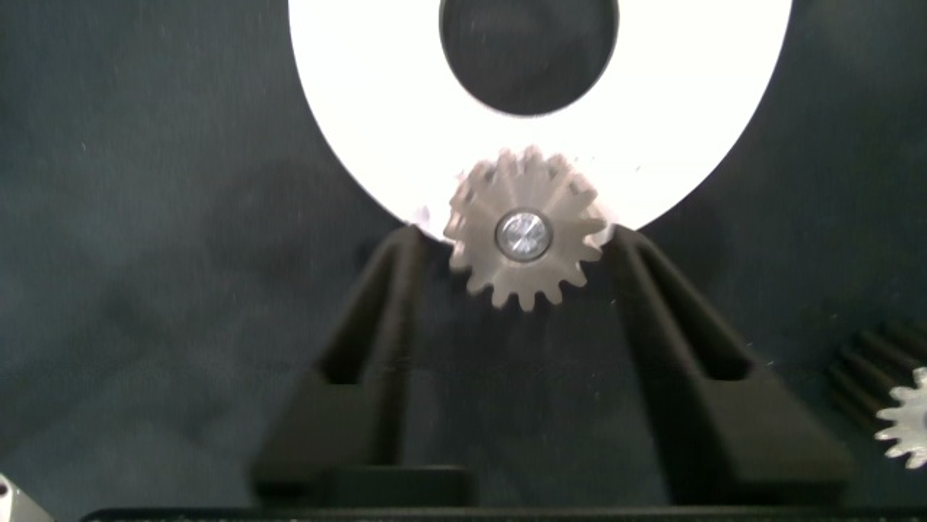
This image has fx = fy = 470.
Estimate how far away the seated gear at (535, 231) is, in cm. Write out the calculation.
Actual size: about 3.5 cm
Edges: (452, 215), (593, 242)
Apparent size = sqrt((593 - 452)^2 + (242 - 215)^2) = 144 px
Depth = focal length * actual size / apparent size = 470 * 3.5 / 144 = 11.4 cm
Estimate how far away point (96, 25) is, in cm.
14.7
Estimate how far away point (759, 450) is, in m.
0.065
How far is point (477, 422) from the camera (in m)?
0.184
